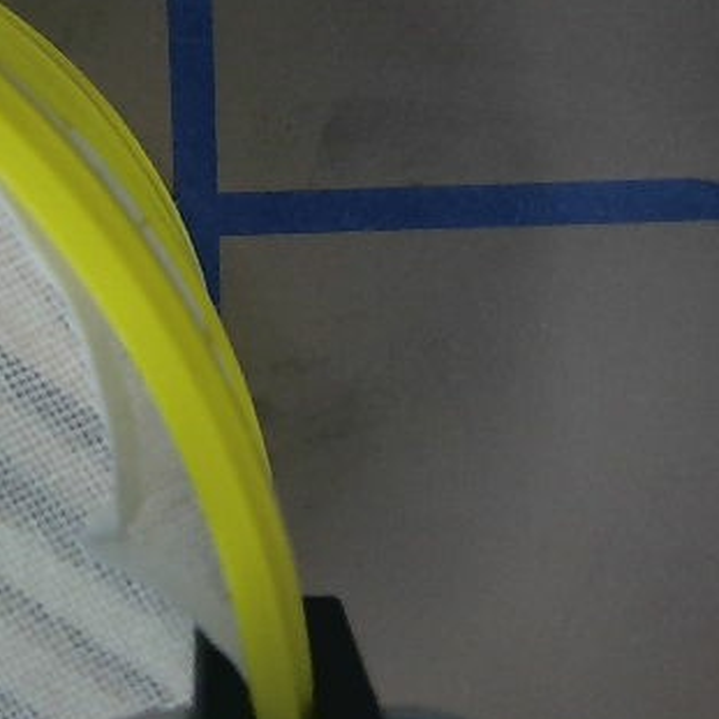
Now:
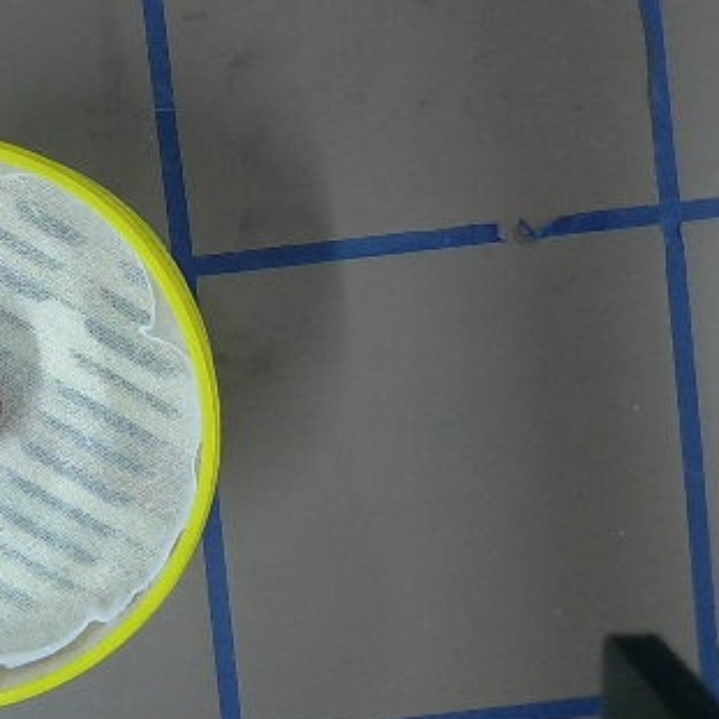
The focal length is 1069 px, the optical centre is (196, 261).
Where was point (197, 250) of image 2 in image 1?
[227, 181]
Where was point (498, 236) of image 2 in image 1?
out of view
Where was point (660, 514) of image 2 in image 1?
out of view
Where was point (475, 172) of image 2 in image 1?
out of view
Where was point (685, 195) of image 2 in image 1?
out of view
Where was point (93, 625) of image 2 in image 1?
out of view
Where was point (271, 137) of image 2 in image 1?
out of view
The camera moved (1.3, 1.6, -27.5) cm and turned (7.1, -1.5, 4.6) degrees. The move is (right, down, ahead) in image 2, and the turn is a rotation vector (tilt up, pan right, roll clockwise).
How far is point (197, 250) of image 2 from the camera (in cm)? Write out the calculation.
Match in image 1: (227, 181)
Lens distortion: small
With the camera's turn undone = (227, 181) rotated by (-7.1, 1.5, -4.6) degrees = (254, 310)
Parallax in y = 310 - 250 = 60 px
Pixels from centre = 310 - 261 = 49 px
Depth = (focal length · move down - pixels from centre · move ahead) / parallax = (1069 · 1.6 - 49 · (-27.5)) / 60 = (1710.4 - (-1347.5)) / 60 = 3057.9 / 60 = 51.0 cm
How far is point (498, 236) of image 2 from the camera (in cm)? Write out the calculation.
Match in image 1: out of view, so can't triangulate
Estimated depth ≈ 52.0 cm
